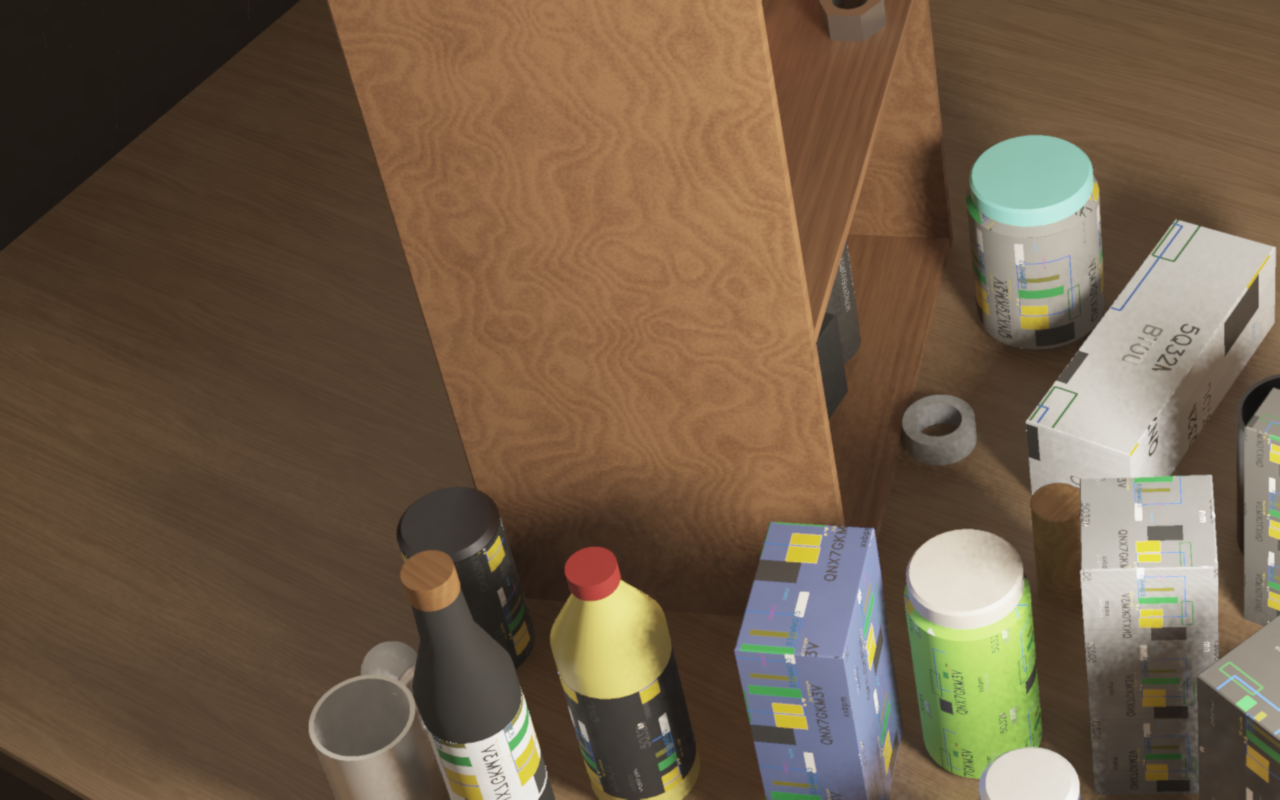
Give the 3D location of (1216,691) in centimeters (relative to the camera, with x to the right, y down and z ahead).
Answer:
(29.0, 14.7, 125.1)

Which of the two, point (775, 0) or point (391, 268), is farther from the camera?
point (391, 268)

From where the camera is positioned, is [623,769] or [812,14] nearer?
[623,769]

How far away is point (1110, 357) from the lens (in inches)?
64.14

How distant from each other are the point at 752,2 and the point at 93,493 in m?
0.756

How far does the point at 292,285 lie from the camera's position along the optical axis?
6.352ft

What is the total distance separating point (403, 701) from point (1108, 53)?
82.6cm

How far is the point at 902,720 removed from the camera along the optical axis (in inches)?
60.35

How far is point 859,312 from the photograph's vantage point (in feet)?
5.881

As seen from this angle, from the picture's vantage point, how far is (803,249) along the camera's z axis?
1.483 metres

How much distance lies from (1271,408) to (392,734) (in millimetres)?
572

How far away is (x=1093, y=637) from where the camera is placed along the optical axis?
4.495 feet

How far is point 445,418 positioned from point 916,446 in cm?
34.9

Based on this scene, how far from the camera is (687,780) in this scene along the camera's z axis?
59.61 inches

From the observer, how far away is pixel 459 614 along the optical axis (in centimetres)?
138.3

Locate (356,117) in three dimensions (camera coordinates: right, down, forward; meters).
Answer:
(-0.237, -0.237, 2.082)

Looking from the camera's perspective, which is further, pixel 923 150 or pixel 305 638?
pixel 923 150
